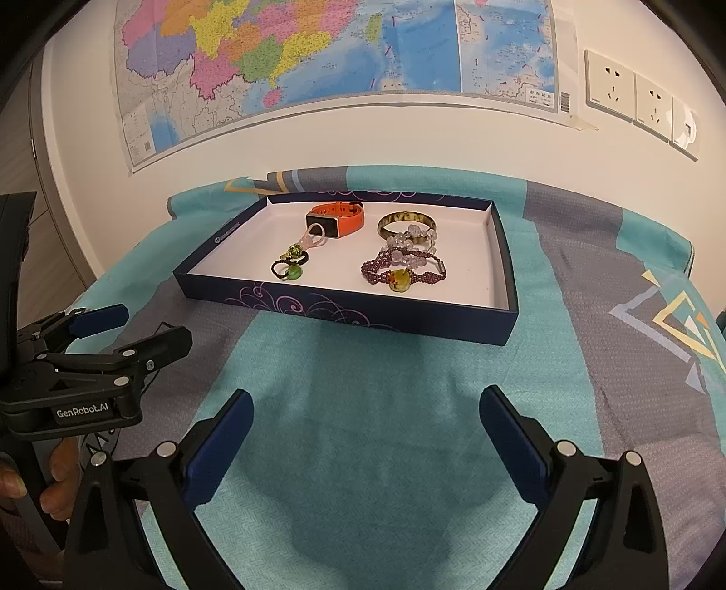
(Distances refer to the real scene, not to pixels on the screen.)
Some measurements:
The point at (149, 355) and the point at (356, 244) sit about 21.5 cm from each other.
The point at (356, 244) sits 27.5 cm from the camera.
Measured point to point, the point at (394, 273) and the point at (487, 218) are 15.7 cm apart.
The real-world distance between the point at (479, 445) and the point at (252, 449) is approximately 12.4 cm.
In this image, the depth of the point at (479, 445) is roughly 12.5 cm.
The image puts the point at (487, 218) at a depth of 28.4 cm.
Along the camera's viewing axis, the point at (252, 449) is 13.4 cm out.
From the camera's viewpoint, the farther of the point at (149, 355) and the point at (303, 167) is the point at (303, 167).
